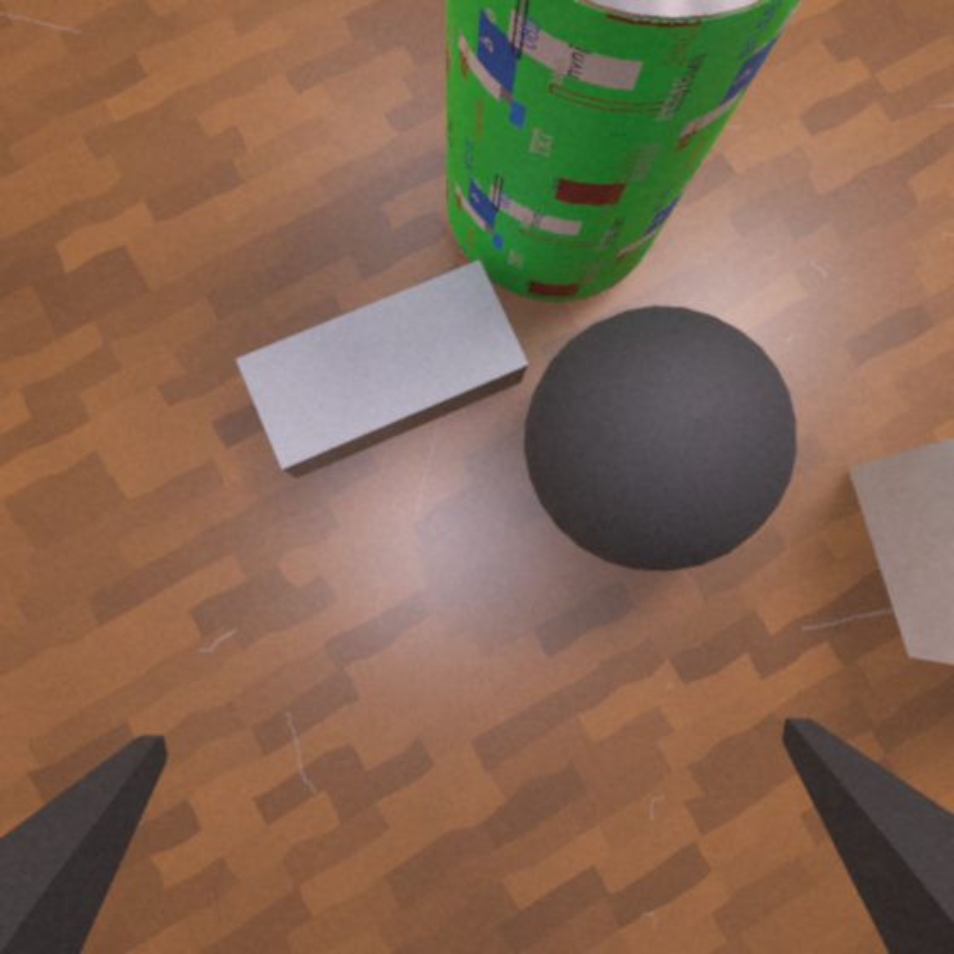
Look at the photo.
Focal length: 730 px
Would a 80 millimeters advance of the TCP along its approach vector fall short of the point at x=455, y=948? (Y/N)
N.
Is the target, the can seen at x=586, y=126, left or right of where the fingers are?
Right.
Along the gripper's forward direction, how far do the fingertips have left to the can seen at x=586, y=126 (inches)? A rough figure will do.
2 inches.
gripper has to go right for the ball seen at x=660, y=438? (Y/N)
Y.
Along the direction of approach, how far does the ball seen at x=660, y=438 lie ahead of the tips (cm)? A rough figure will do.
5 centimeters.
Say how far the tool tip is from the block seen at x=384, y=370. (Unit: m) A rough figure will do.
0.11 meters.
